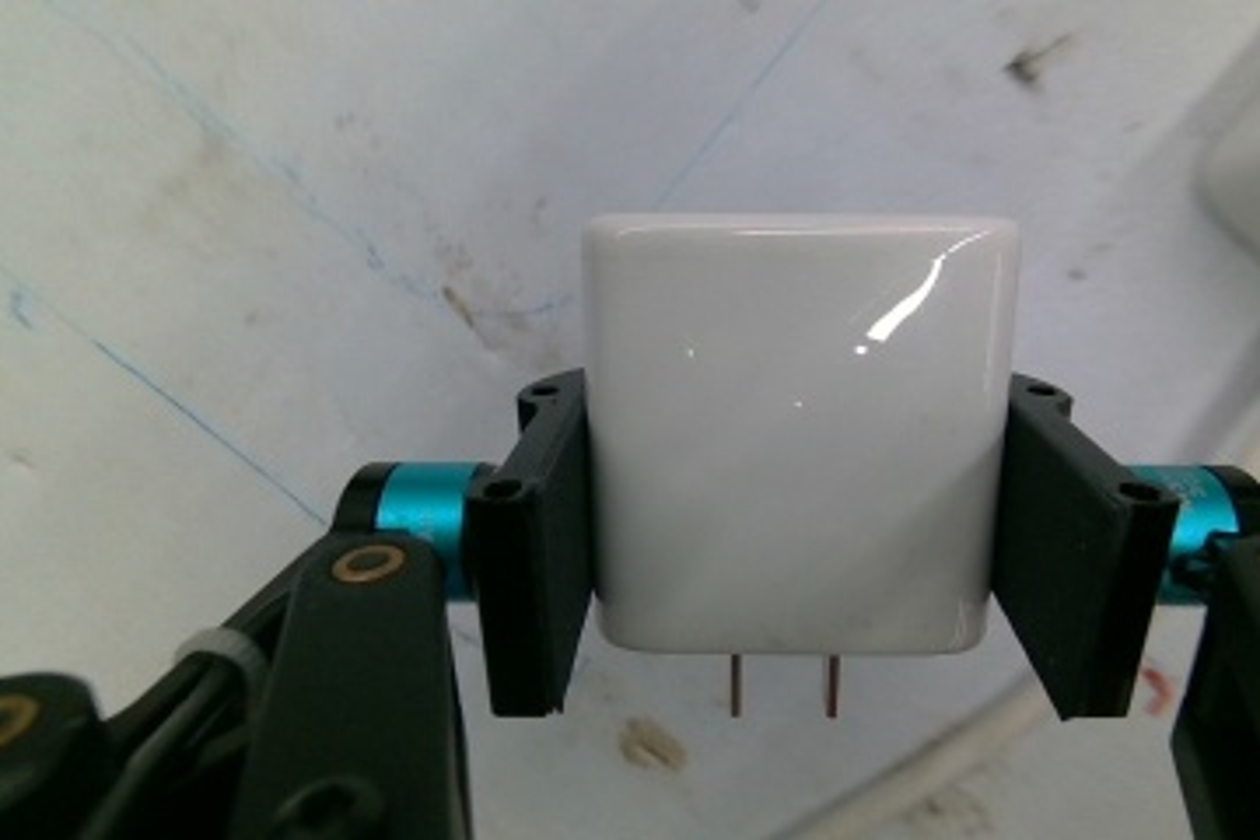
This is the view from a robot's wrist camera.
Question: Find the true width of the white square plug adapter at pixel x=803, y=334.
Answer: Roughly 4.8 centimeters

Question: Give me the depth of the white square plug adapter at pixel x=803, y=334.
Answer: Roughly 8.6 centimeters

